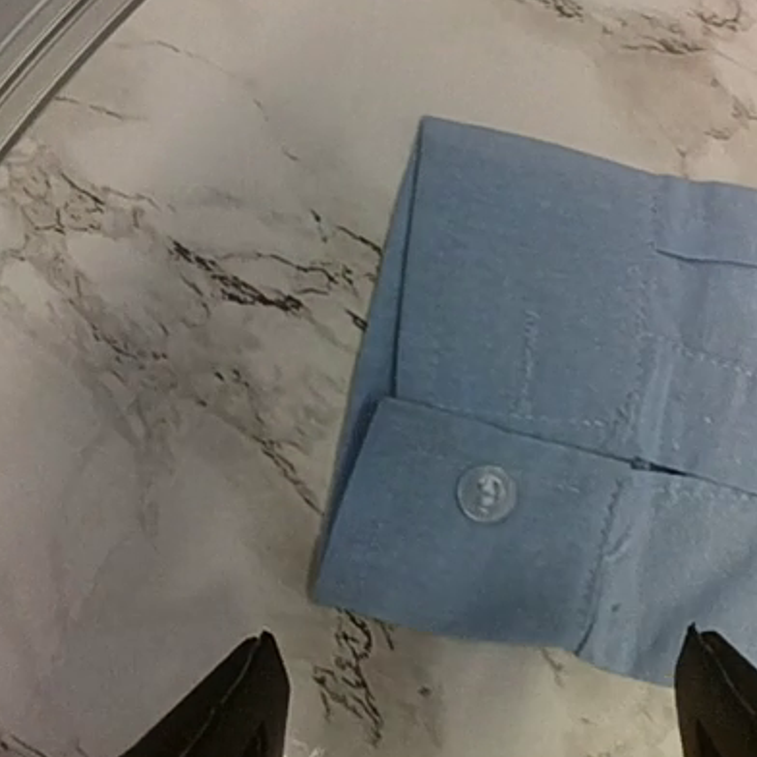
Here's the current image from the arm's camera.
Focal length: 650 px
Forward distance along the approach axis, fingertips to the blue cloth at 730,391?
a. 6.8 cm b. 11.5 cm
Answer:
a
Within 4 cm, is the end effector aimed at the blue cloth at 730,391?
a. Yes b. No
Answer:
b
